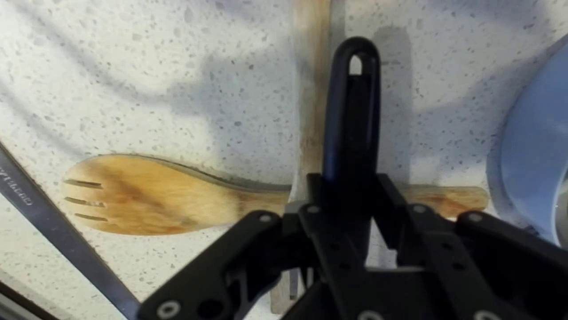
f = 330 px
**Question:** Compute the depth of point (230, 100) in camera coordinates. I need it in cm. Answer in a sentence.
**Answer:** Point (230, 100) sits about 19.5 cm away.

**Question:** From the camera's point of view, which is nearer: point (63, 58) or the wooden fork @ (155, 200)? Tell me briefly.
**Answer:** Closer: point (63, 58)

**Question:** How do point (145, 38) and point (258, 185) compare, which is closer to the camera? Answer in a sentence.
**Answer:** I'd say point (145, 38).

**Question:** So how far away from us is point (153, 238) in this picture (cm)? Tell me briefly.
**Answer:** Roughly 23.0 cm.

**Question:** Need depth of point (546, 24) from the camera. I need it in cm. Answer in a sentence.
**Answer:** Point (546, 24) sits about 20.9 cm away.

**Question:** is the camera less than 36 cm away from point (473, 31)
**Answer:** yep

